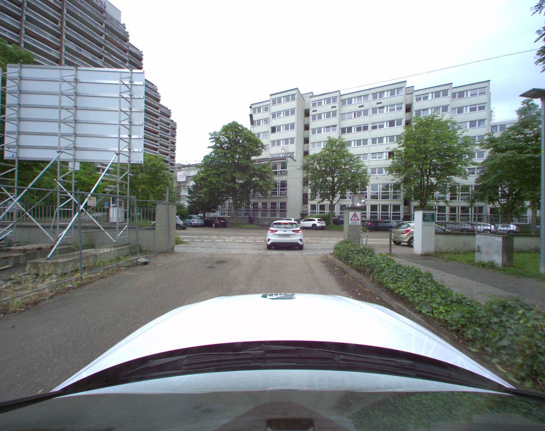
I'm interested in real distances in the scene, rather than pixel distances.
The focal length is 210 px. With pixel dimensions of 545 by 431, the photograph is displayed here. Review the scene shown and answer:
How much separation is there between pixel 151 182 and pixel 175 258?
28.0 metres

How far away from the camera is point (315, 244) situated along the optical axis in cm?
1288

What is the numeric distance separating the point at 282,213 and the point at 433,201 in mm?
23481

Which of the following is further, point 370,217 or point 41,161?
point 370,217

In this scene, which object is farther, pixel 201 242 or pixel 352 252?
pixel 201 242

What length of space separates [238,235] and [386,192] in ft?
116

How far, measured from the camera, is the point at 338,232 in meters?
23.6

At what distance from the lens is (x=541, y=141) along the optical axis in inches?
200

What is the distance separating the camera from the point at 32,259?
6.13m

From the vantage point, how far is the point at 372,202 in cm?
3762

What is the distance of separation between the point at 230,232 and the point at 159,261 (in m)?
12.3

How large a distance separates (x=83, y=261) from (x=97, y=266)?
1.37 metres

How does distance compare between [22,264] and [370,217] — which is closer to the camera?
[22,264]

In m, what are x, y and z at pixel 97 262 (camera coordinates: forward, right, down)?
(5.82, -4.86, 1.31)

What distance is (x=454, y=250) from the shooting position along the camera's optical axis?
8.29 meters

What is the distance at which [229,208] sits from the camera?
1760 inches

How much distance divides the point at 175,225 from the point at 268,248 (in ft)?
14.3

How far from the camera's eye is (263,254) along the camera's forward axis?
344 inches

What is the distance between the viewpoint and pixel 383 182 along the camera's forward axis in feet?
121

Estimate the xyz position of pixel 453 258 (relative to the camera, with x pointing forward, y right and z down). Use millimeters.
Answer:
(7365, 6548, 1544)

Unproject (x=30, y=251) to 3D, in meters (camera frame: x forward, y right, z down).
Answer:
(6.18, -7.13, 1.06)

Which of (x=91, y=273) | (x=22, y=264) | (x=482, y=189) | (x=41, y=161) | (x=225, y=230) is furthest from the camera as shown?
(x=482, y=189)

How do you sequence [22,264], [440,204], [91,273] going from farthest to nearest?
[440,204], [22,264], [91,273]
